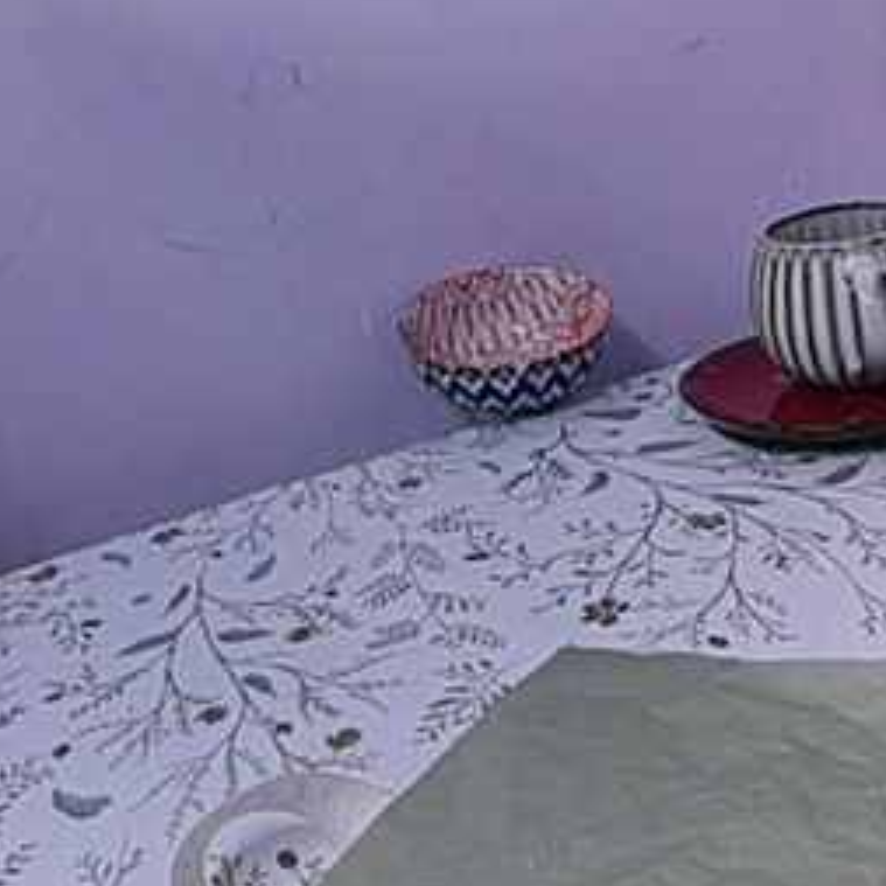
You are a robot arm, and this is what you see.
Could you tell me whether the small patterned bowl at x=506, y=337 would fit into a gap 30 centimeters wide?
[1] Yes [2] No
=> 1
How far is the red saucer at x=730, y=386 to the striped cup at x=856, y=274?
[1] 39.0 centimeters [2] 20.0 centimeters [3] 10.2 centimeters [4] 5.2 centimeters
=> 3
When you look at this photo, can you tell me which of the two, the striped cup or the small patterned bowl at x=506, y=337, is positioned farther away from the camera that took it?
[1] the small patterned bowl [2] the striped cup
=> 1
